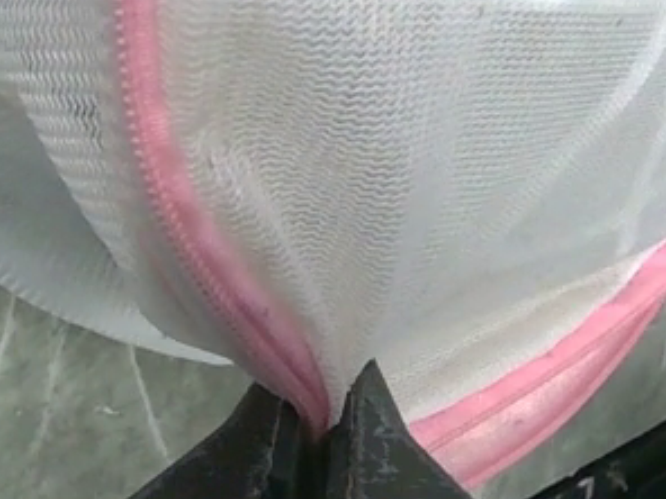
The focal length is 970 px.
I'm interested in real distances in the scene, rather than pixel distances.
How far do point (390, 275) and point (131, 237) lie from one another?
34 mm

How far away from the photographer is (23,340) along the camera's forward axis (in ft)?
0.79

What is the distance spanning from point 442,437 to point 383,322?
1.49 inches

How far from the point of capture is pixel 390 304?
0.13 meters

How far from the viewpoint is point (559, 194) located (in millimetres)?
139

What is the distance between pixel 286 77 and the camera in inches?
4.05

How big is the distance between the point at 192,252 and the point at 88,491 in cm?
17.0

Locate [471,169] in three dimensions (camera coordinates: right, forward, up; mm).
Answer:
(18, 123, 10)

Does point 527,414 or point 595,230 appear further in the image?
point 527,414

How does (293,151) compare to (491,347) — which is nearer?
(293,151)

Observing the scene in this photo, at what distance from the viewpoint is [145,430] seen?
0.26 metres

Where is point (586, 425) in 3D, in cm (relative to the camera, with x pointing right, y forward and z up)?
(10.0, 37.7, -6.9)

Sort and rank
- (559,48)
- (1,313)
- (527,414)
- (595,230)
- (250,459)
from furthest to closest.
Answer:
(1,313) > (527,414) > (595,230) > (559,48) > (250,459)

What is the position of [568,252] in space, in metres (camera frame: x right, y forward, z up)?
(0.037, 0.152, -0.001)

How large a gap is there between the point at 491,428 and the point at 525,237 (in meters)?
0.04

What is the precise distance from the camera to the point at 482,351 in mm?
154

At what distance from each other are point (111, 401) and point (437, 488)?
181 millimetres

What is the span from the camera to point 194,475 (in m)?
0.09

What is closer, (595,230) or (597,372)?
(595,230)

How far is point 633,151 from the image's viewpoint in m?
0.14

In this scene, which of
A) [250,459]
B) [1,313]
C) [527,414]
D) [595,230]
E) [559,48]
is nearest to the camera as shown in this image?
[250,459]

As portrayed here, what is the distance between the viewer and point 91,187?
10.9cm
